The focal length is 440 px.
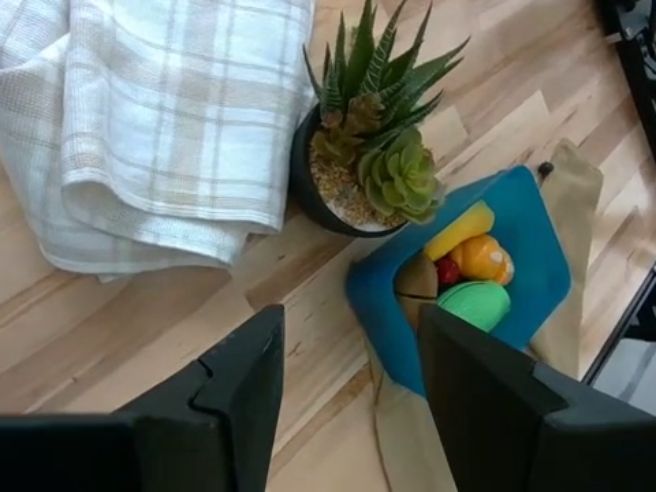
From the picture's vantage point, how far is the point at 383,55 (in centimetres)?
25.5

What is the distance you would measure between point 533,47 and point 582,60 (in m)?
0.107

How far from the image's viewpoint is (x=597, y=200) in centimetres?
53.2

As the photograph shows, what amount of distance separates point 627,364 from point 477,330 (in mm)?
2866

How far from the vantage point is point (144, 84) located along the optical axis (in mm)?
257

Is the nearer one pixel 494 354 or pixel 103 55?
pixel 494 354

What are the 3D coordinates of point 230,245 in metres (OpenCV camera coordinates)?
(-0.060, 0.000, 0.272)

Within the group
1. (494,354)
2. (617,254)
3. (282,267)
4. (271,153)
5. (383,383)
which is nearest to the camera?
(494,354)

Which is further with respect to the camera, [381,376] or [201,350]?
[381,376]

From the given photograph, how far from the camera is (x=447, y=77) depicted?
0.429 metres

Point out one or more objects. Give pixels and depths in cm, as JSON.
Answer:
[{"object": "green pepper", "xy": [473, 304], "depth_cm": 37.3}]

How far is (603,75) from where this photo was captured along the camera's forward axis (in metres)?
0.594

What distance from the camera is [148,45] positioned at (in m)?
0.262

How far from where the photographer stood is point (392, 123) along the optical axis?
10.72 inches

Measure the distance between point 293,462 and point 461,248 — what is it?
0.223 metres

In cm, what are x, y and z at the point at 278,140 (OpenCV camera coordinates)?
(-3.2, -6.8, 28.5)

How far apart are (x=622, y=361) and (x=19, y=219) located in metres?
2.826

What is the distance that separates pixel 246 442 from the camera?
6.8cm
